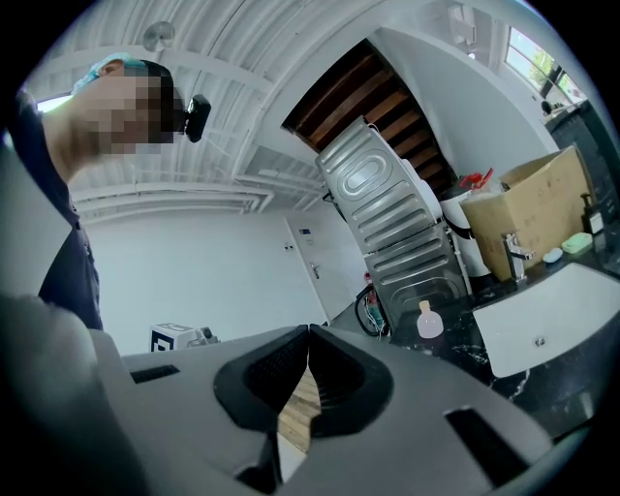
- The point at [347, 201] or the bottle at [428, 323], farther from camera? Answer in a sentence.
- Checking the point at [347, 201] against the bottle at [428, 323], the farther from the camera turns out to be the point at [347, 201].
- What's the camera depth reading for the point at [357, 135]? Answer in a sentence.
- The point at [357, 135] appears at a camera distance of 31.2 inches.
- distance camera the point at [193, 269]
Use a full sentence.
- The distance between the camera and the point at [193, 269] comes out to 56.6 inches.
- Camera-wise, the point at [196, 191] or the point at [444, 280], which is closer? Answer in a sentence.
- In this photo, of the point at [196, 191] and the point at [444, 280], the one closer to the camera is the point at [444, 280].
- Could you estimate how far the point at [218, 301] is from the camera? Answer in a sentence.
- The z-distance from the camera to the point at [218, 301] is 58.8 inches.
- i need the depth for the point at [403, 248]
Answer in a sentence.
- Looking through the camera, the point at [403, 248] is about 29.6 inches away.
